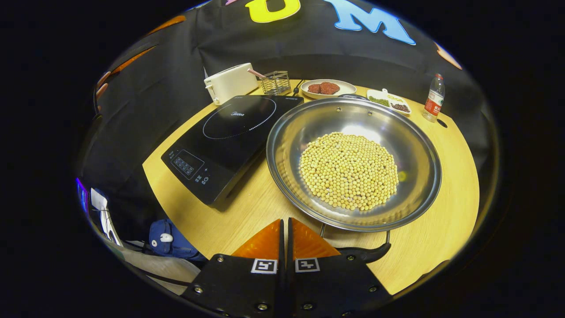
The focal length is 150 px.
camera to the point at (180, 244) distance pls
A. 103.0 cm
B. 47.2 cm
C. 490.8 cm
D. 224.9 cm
B
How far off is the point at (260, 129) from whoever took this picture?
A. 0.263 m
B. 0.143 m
A
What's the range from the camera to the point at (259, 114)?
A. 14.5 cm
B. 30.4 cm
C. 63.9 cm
B
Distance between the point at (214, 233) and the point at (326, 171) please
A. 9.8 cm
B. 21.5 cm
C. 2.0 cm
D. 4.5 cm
B
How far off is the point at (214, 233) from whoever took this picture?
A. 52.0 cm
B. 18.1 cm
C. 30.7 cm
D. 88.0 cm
B
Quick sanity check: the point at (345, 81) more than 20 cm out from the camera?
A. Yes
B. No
A
